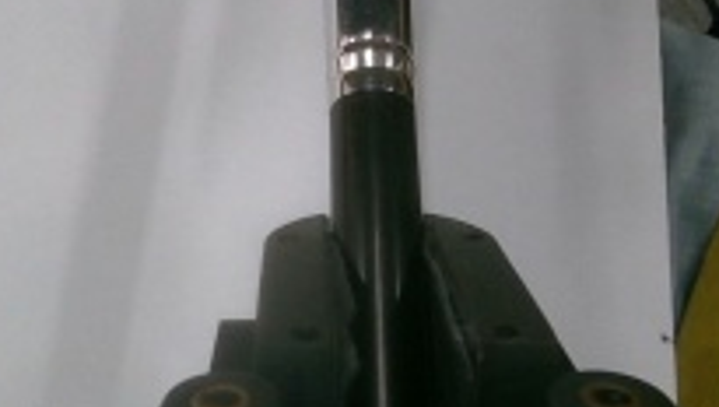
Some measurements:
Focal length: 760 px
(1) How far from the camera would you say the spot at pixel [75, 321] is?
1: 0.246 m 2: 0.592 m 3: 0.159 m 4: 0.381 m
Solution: 3: 0.159 m
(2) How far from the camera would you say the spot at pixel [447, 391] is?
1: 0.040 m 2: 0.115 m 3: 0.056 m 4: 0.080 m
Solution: 4: 0.080 m
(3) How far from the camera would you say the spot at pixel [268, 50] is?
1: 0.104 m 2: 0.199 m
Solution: 2: 0.199 m
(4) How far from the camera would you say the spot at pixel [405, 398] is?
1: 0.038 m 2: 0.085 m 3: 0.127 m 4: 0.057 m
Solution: 2: 0.085 m
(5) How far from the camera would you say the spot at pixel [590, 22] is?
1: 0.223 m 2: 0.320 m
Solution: 1: 0.223 m
